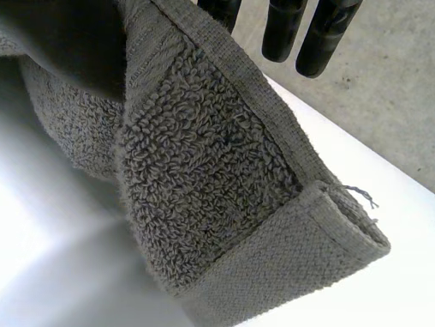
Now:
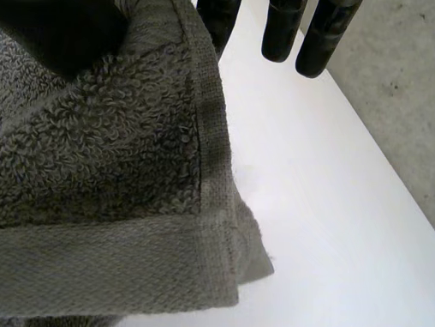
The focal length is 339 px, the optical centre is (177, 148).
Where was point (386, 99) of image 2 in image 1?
[344, 94]
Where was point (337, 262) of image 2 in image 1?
[380, 264]
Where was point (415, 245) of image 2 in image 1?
out of view
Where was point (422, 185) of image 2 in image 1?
[411, 160]
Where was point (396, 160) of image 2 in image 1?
[377, 145]
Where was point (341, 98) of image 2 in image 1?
[303, 106]
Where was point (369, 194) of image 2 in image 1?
[371, 185]
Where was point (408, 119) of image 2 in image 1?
[372, 104]
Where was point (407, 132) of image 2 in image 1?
[375, 116]
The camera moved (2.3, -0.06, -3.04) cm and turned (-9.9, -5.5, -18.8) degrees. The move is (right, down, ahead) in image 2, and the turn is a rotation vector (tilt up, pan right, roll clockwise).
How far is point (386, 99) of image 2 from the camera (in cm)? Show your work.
Same point in image 1: (344, 94)
Lens distortion: small
With the camera's turn undone = (344, 94) rotated by (9.9, 5.5, 18.8) degrees = (411, 96)
Disparity in x = 411 - 386 = 25 px
Pixels from centre = 411 - 177 = 234 px
Depth = (focal length × move right - pixels from centre × move ahead) / disparity = (339 × 2.3 - 234 × (-3.04)) / 25 = (779.7 - (-711.36)) / 25 = 1491.06 / 25 = 59.6 cm
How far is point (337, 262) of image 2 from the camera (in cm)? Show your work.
Same point in image 1: (380, 264)
Lens distortion: small
With the camera's turn undone = (380, 264) rotated by (9.9, 5.5, 18.8) degrees = (372, 270)
Disparity in x = 372 - 337 = 35 px
Pixels from centre = 372 - 177 = 195 px
Depth = (focal length × move right - pixels from centre × move ahead) / disparity = (339 × 2.3 - 195 × (-3.04)) / 35 = (779.7 - (-592.8)) / 35 = 1372.5 / 35 = 39.2 cm
